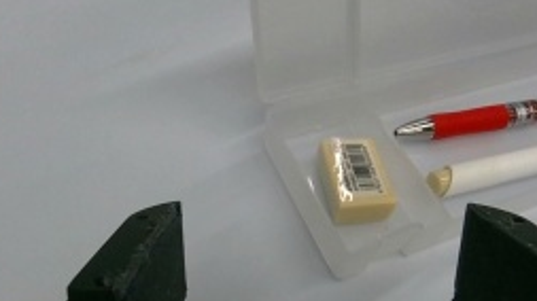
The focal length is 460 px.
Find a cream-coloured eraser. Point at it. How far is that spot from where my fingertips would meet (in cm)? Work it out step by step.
Where the fingertips would meet: at (321, 234), depth ≈ 11.4 cm
Cream-coloured eraser: at (361, 198), depth ≈ 16.9 cm
Forward = object depth − fingertip depth = 16.9 − 11.4 = 5.5 cm
Right of the fingertips ≈ 1.9 cm
Down from the fingertips ≈ -1.0 cm
Total distance = √(forward² + right² + down²) = √(5.5² + 1.9² + (-1.0)²) = 5.9 cm
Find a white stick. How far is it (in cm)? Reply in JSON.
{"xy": [472, 176], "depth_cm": 18.4}
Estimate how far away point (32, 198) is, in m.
0.173
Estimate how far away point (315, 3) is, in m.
0.172
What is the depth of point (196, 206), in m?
0.178
